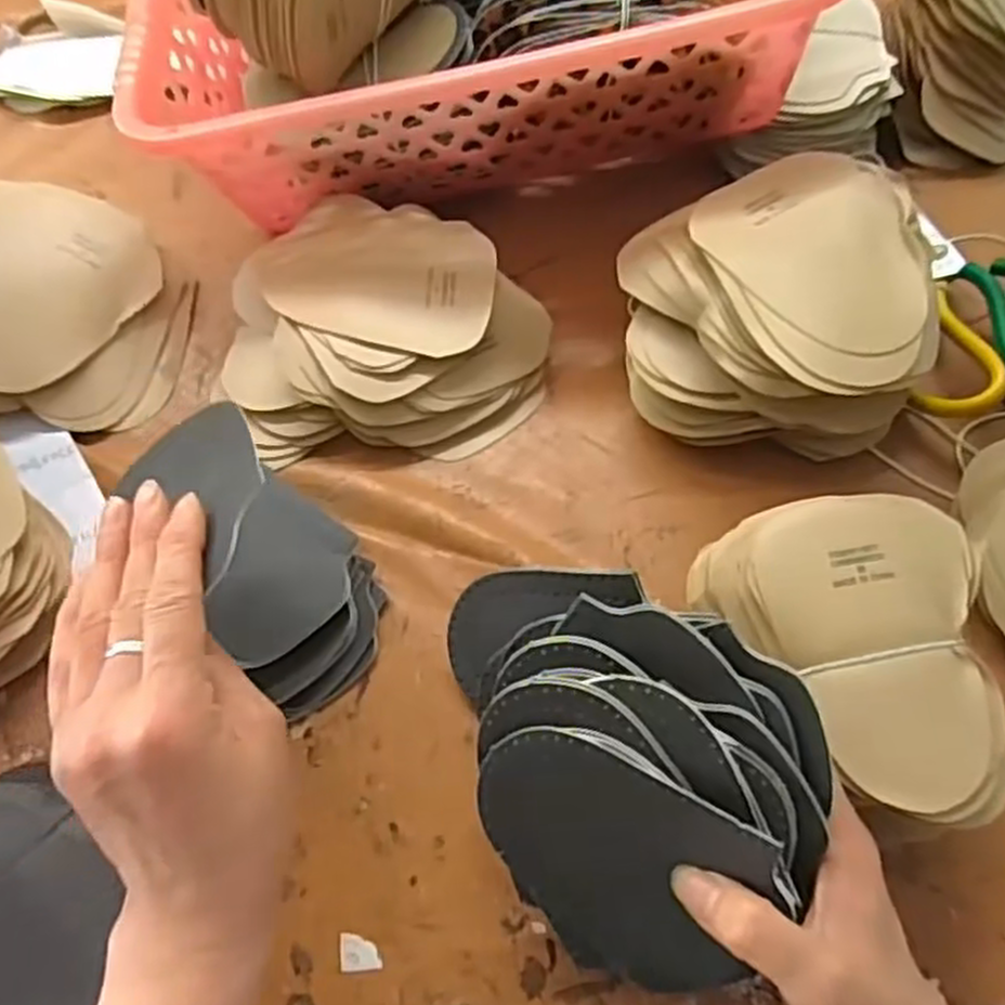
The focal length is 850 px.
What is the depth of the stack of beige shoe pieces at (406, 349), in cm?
51.7
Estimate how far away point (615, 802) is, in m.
0.30
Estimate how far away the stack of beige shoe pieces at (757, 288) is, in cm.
46.1
